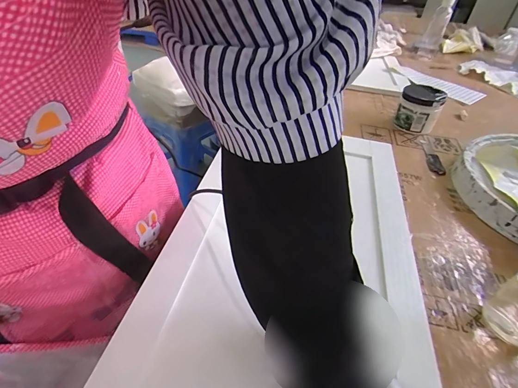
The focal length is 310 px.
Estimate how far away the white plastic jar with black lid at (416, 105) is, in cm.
62.0
